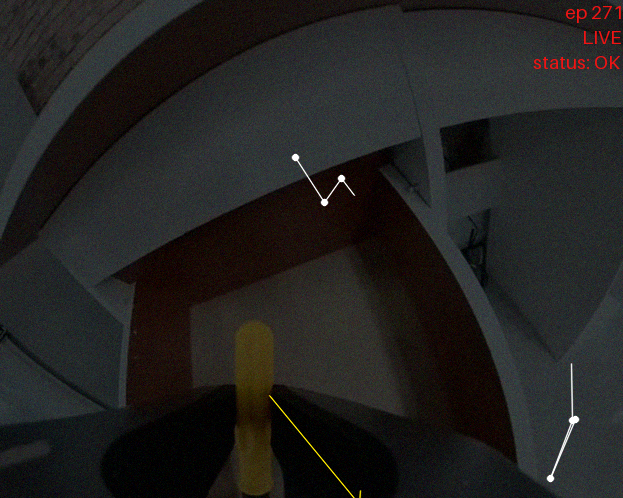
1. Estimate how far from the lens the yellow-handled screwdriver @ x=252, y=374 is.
Approximately 9.3 cm
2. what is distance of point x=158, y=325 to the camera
Approximately 19.1 cm
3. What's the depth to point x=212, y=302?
Approximately 25.4 cm
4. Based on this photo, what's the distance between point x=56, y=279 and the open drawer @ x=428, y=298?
Approximately 72.4 cm
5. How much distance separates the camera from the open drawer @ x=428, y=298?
Approximately 16.4 cm
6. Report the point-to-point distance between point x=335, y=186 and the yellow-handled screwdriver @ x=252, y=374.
Approximately 15.2 cm
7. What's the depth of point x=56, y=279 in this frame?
Approximately 29.8 cm
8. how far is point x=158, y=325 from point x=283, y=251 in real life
Approximately 16.8 cm
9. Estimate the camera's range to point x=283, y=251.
Approximately 22.6 cm
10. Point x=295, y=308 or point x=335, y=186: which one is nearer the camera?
Point x=335, y=186
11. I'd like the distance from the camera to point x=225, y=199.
Approximately 12.3 cm
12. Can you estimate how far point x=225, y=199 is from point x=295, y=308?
Approximately 14.4 cm
